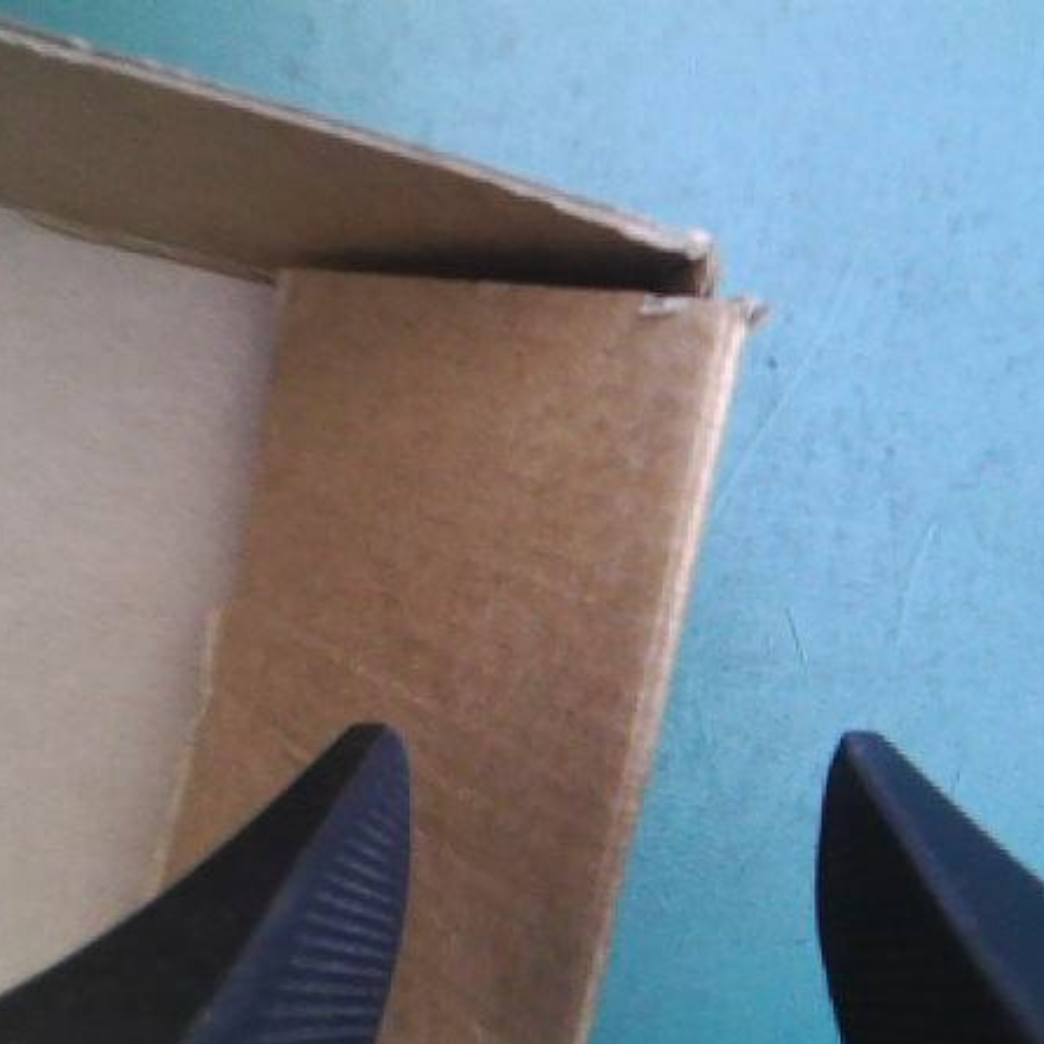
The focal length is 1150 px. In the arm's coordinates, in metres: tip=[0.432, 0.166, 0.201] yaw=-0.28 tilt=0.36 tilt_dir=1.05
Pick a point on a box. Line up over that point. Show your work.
Box: at (155, 562)
Spot straight below the gripper: (615, 809)
Offset right in the picture ≈ -0.078 m
Offset up in the picture ≈ 0.018 m
Picture right, in the arm's axes = (cos(yaw), sin(yaw)) = (cos(-0.28), sin(-0.28)) = (0.961, -0.276)
Picture up, in the arm's axes = (-sin(yaw), cos(yaw)) = (0.276, 0.961)
Move = offset right · picture right + offset up · picture up = -0.078 · (0.961, -0.276) + 0.018 · (0.276, 0.961) = (-0.070, 0.039) m
New position = tip + move = (0.432, 0.166) + (-0.070, 0.039) = (0.362, 0.205) m
Length of the move = √((-0.070)² + 0.039²) = 0.080 m
Lined up already (within 0.02 m)? 0.080 ≥ 0.02, so no
